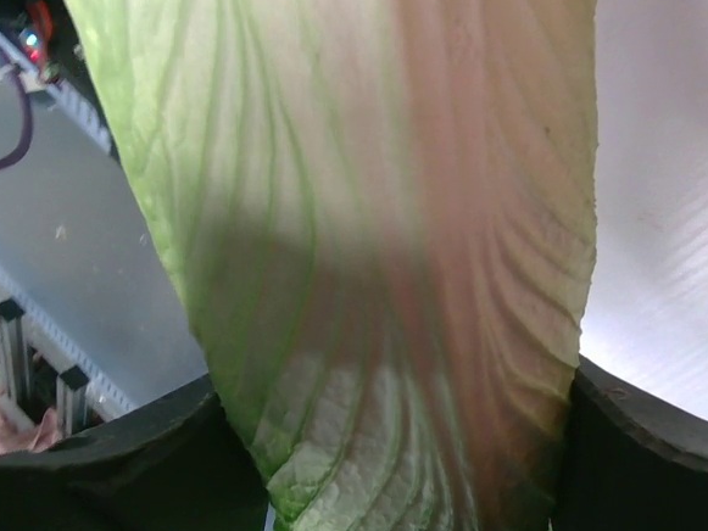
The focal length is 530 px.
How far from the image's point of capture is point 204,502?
0.084 meters

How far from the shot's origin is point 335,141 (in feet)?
0.215

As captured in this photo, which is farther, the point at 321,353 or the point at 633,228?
the point at 633,228

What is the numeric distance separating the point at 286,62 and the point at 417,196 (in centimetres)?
2.2

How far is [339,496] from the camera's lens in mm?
85

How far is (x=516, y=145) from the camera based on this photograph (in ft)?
0.221

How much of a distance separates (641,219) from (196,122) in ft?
0.647

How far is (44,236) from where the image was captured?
0.571 meters

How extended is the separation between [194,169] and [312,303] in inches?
0.93

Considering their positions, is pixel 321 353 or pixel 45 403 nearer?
pixel 321 353

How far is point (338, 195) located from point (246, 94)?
0.054 ft

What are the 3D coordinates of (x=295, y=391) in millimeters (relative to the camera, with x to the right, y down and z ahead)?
(-9, 19, 80)

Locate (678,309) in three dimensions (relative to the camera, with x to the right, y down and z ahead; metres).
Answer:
(0.142, 0.019, 0.216)

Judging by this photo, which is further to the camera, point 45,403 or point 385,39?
point 45,403

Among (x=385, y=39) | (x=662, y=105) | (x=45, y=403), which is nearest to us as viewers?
(x=385, y=39)

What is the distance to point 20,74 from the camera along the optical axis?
1.424 feet

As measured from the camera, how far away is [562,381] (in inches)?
3.40

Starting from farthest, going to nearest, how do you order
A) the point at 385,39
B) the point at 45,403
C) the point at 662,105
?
the point at 45,403
the point at 662,105
the point at 385,39

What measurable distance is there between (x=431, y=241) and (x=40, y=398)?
93.0 centimetres

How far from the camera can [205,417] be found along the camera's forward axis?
0.287ft

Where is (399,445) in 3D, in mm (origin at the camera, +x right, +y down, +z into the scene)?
(7, 27, 78)

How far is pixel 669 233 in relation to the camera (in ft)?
0.671

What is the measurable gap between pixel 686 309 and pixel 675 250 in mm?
29
